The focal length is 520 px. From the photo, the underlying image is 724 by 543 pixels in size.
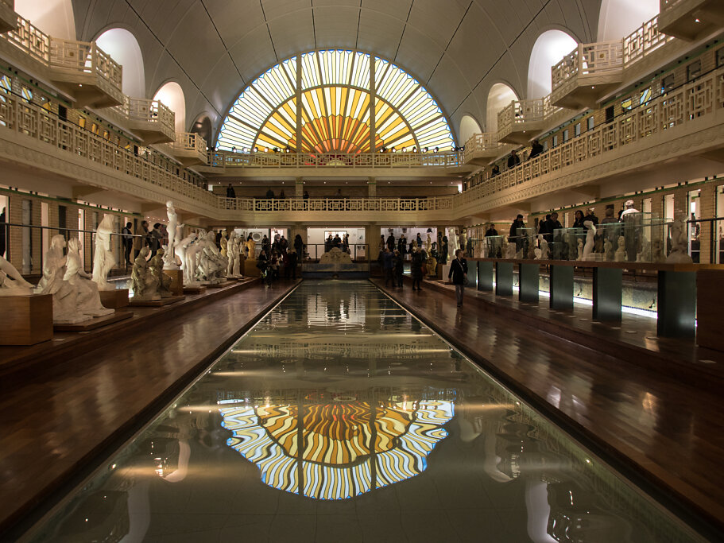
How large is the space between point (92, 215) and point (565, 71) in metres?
16.4

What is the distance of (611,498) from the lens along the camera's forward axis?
2917mm

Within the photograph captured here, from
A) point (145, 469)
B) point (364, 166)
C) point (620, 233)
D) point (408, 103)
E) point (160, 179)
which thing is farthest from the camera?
point (408, 103)

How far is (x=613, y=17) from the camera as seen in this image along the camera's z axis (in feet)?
55.6

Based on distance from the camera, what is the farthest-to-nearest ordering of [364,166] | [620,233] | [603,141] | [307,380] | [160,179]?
[364,166], [160,179], [603,141], [620,233], [307,380]

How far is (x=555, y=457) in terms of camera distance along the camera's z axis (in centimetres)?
350

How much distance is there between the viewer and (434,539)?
2.53 m

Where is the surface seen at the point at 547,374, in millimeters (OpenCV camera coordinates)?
(1957, 1085, 5568)

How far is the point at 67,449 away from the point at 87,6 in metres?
18.8

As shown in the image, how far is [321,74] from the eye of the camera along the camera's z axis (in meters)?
39.6

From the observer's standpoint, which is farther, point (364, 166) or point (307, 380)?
point (364, 166)

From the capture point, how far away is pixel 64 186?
49.9 ft

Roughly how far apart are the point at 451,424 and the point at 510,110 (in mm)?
20512

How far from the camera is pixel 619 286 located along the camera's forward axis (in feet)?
28.0

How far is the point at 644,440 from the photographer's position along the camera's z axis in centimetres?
351

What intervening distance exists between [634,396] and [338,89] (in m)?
38.8

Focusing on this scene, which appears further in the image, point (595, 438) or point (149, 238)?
point (149, 238)

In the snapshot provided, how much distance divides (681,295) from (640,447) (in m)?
4.19

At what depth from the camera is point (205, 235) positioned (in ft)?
55.3

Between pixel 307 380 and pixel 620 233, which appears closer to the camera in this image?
pixel 307 380

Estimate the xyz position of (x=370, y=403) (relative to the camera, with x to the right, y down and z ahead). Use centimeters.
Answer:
(8, 121, 477)

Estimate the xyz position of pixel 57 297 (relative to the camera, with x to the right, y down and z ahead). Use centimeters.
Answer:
(-435, 37, 733)

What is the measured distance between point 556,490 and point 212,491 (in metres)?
1.99
